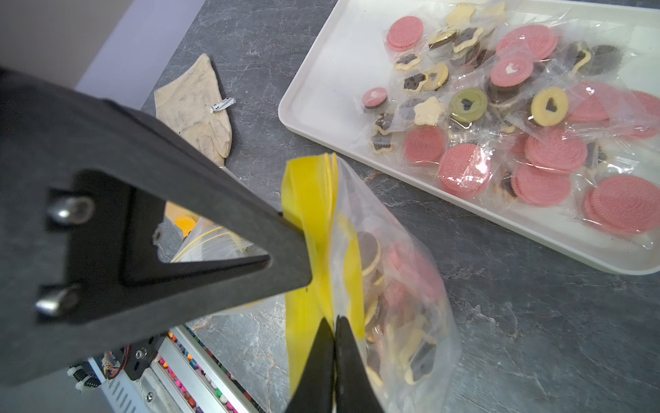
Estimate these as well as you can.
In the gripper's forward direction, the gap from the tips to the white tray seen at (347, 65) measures 30.8cm.
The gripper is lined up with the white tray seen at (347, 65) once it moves 1.9cm to the right and 10.1cm up.
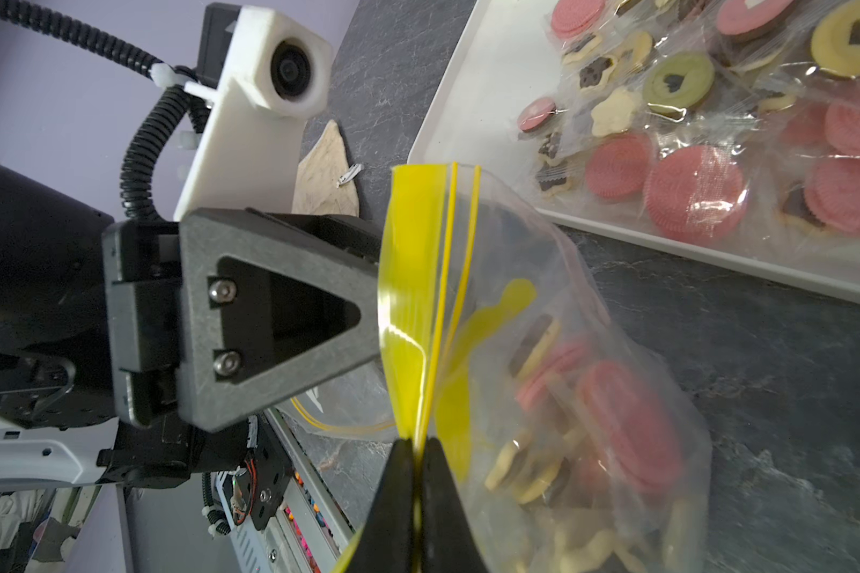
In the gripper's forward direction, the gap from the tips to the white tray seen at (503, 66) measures 32.2cm.
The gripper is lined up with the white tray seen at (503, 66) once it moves 8.5cm to the right and 8.6cm up.
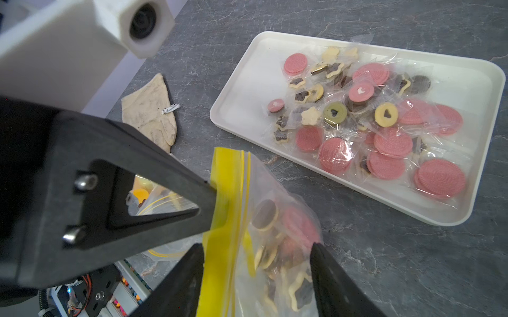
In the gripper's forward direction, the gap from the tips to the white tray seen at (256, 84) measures 32.7cm.
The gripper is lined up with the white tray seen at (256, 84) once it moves 0.0cm to the right and 4.4cm up.
